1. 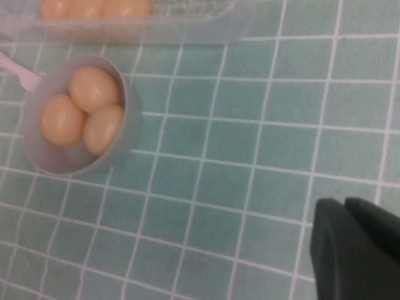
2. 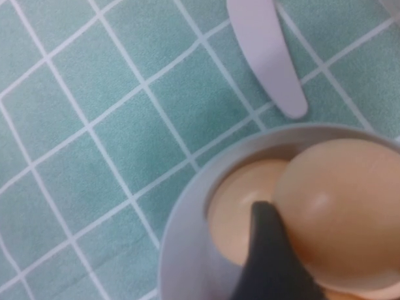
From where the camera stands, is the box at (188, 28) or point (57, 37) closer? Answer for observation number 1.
the box at (188, 28)
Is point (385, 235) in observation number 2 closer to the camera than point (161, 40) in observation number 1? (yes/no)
yes
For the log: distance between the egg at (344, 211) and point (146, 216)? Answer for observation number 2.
12.2 cm
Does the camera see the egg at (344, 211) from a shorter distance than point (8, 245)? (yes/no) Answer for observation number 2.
yes
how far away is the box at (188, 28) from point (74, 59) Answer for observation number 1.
11.8 cm
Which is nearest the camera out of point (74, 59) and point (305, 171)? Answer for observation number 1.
point (305, 171)
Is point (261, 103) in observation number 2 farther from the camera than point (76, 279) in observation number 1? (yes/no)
no
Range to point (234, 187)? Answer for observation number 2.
16.1 cm
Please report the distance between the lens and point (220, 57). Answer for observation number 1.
36.0 cm
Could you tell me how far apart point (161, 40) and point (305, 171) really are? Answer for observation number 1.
18.8 cm
